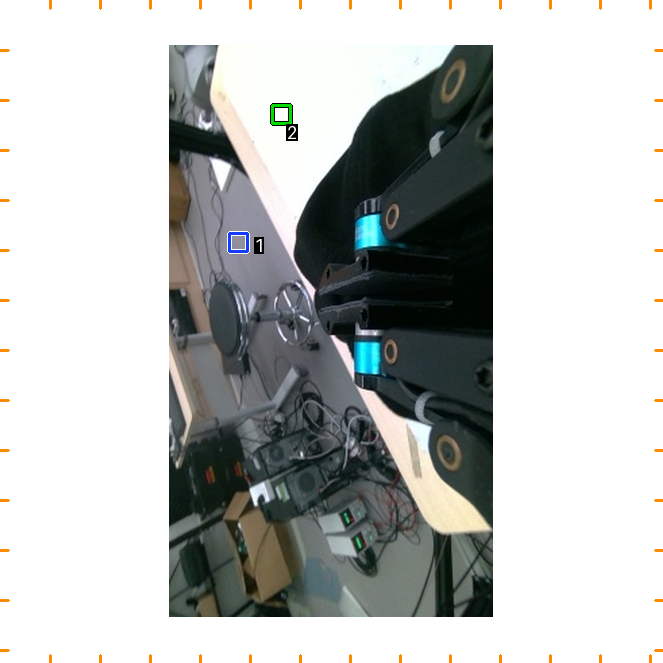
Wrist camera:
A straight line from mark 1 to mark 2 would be 1.76 m long.
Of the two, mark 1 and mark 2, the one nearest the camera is mark 2.
